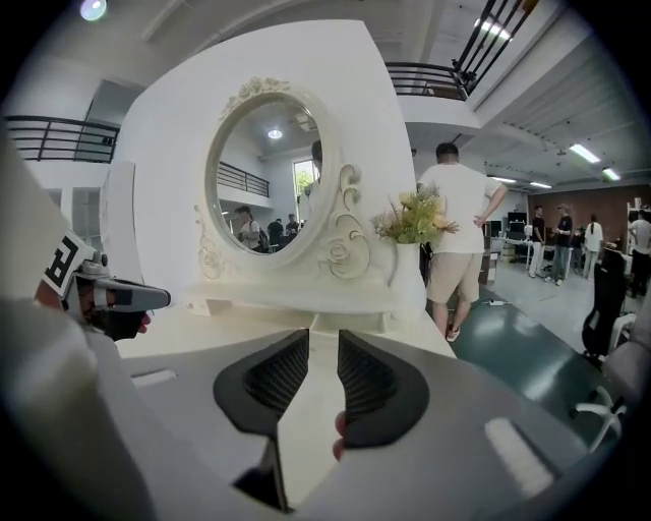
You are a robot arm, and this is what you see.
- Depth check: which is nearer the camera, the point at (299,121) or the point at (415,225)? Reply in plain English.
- The point at (415,225) is nearer.
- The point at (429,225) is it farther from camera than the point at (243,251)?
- Nope.
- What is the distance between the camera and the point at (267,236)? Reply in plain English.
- Its depth is about 51.2 centimeters.
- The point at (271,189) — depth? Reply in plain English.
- 48.7 centimeters.
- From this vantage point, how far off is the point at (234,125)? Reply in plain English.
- 46.5 centimeters.
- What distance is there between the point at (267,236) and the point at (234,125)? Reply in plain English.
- 50.1 centimeters or so.
